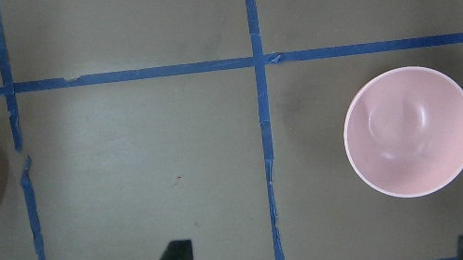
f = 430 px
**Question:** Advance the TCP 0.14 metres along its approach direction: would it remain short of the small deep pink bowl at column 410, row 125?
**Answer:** Yes

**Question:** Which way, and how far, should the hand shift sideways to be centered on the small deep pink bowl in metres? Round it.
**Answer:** Right by 0.11 metres

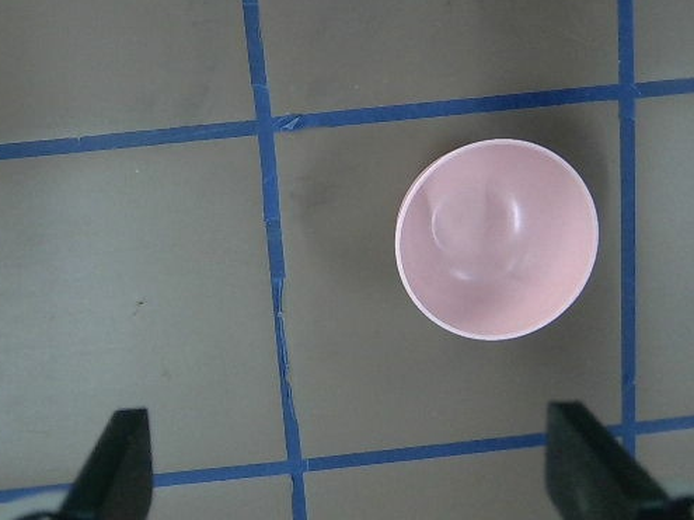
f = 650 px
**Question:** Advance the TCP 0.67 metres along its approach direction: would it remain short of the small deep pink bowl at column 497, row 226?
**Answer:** No

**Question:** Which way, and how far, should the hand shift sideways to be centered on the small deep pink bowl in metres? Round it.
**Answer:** Right by 0.12 metres

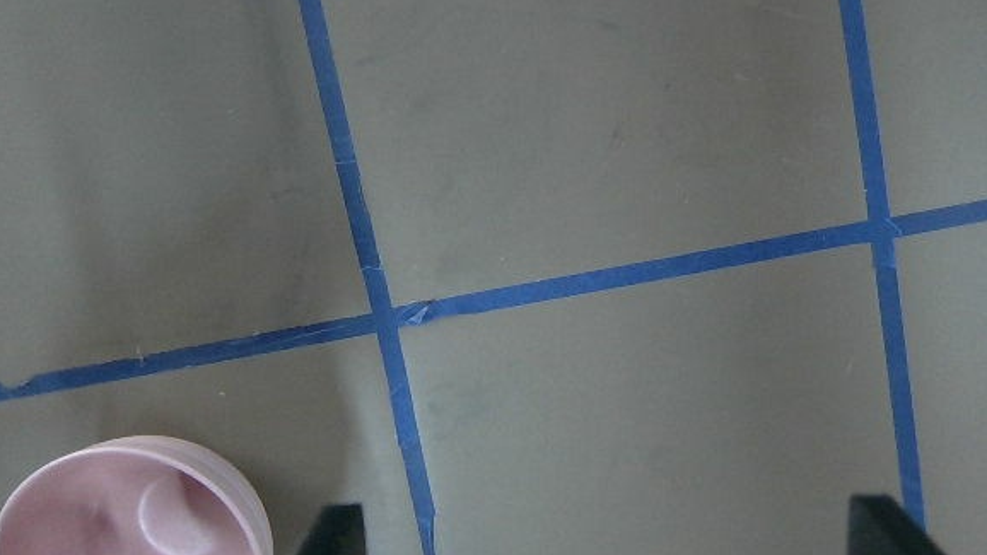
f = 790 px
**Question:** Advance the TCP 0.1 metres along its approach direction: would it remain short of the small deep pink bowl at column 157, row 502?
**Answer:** Yes

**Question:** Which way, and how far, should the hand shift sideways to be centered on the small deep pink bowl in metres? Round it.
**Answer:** Left by 0.20 metres

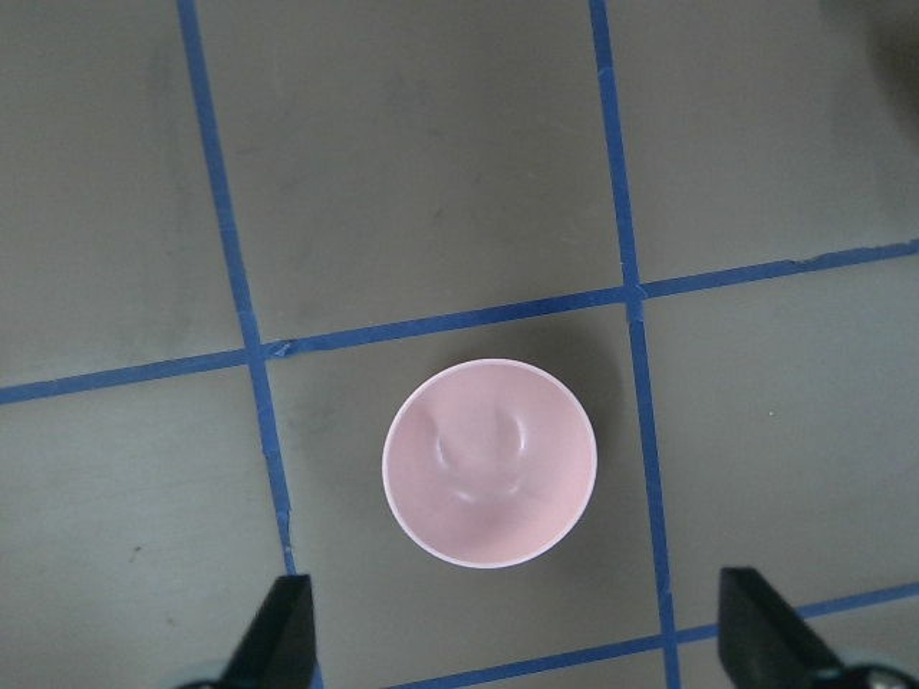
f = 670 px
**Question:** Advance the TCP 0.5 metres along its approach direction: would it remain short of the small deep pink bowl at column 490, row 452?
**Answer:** No

